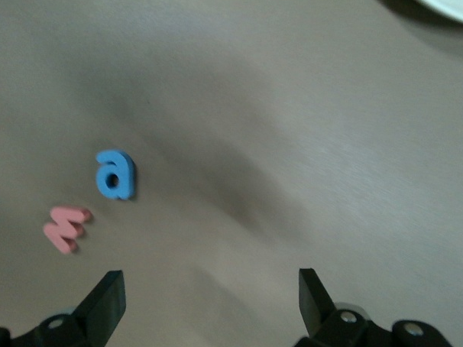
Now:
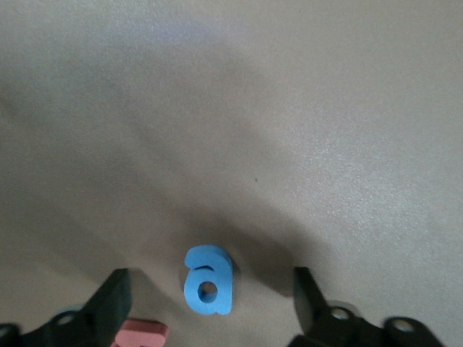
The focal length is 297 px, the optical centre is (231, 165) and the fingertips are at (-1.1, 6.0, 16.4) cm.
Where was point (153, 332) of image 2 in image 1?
[76, 209]
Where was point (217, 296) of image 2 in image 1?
[119, 185]
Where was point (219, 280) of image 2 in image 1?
[120, 173]
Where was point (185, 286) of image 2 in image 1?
[96, 175]
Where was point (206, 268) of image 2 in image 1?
[111, 164]
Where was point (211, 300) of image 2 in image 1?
[115, 188]
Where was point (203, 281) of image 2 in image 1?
[109, 173]
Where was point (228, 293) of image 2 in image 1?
[127, 183]
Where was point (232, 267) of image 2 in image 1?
[131, 165]
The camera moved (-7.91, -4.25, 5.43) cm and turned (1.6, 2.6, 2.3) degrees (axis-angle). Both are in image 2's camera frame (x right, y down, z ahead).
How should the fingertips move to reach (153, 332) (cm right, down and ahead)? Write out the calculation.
In image 1: (76, 209)
Lens distortion: small
Without the rotation = (76, 209) rotated by (-1.6, -2.6, -2.3) degrees = (60, 225)
Shift in y = 225 - 332 = -107 px
Pixels from centre = 225 - 165 = 60 px
Depth = (focal length * move down - pixels from centre * move ahead) / shift = (297 * (-4.25) - 60 * 5.43) / (-107) = (-1262.25 - 325.8) / (-107) = -1588.05 / (-107) = 14.8 cm
Right of the camera = (x - centre x) * depth / focal length = (153 - 231) * 14.8 / 297 = -3.9 cm
Down from the camera = (y - centre y) * depth / focal length = (332 - 165) * 14.8 / 297 = 8.3 cm
Offset = (right, down, depth) - fingertips = (-3.9, 8.3, 14.8) - (-1.1, 6.0, 16.4) = (-2.8, 2.3, -1.6) cm
If I closed now, would that point be between the fingertips? no
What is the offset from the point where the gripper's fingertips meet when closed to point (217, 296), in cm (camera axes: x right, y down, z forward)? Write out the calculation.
In image 1: (119, 185)
Lens distortion: small
Without the rotation = (119, 185) rotated by (-1.6, -2.6, -2.3) degrees = (104, 199)
Shift in x = 104 - 217 = -113 px
Pixels from centre = 104 - 231 = -127 px
Depth = (focal length * move right - pixels from centre * move ahead) / shift = (297 * (-7.91) - (-127) * 5.43) / (-113) = (-2349.27 - (-689.61)) / (-113) = -1659.66 / (-113) = 14.7 cm
Right of the camera = (x - centre x) * depth / focal length = (217 - 231) * 14.7 / 297 = -0.7 cm
Down from the camera = (y - centre y) * depth / focal length = (296 - 165) * 14.7 / 297 = 6.5 cm
Offset = (right, down, depth) - fingertips = (-0.7, 6.5, 14.7) - (-1.1, 6.0, 16.4) = (0.4, 0.5, -1.7) cm
If I closed now, would that point be between the fingertips? yes
